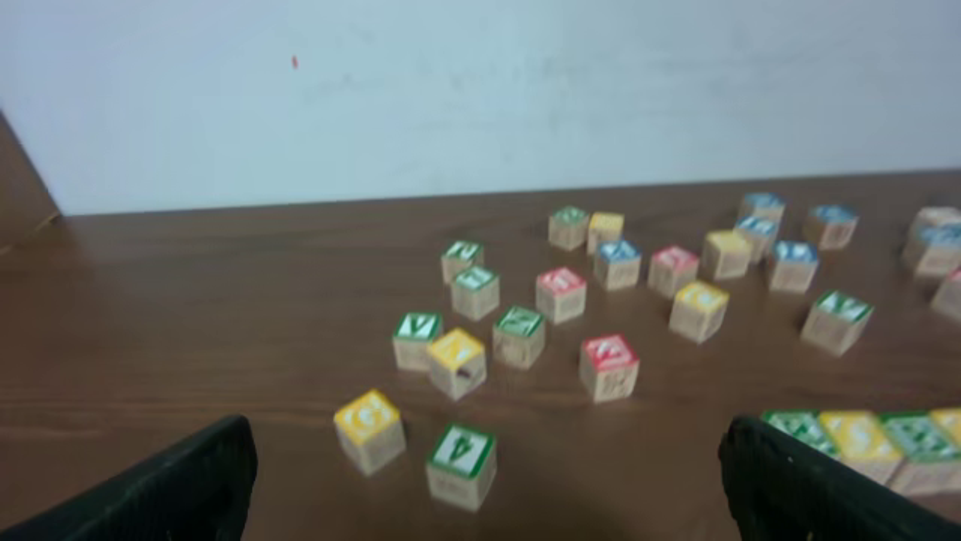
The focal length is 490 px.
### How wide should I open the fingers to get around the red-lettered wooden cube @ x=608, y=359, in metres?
0.042 m

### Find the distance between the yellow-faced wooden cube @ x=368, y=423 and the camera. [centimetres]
28.8 cm

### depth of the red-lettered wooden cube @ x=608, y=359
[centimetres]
32.1 cm

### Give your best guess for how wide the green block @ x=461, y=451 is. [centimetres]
2.9 cm

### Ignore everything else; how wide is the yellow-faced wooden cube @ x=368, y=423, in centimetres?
3.8 cm

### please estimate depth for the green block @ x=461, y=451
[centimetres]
27.1 cm

